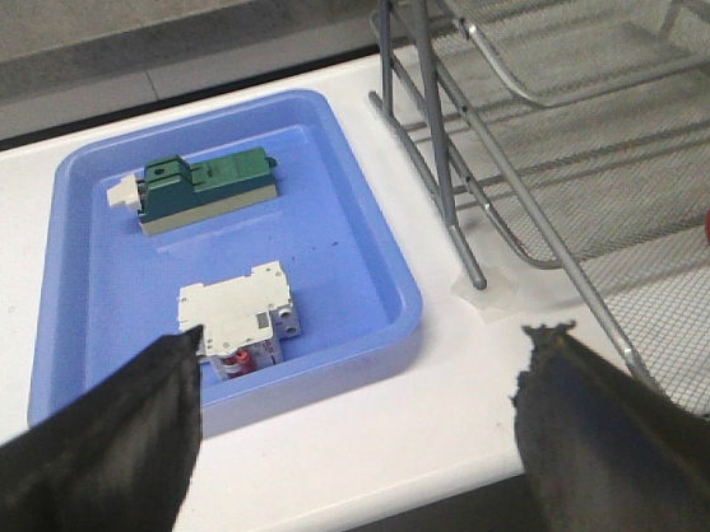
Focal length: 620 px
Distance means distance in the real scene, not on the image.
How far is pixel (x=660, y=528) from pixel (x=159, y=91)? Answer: Around 682 mm.
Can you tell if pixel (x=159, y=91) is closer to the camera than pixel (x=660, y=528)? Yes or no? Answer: No.
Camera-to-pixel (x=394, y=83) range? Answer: Around 641 mm.
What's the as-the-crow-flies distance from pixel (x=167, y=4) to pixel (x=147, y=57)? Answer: Around 62 mm.
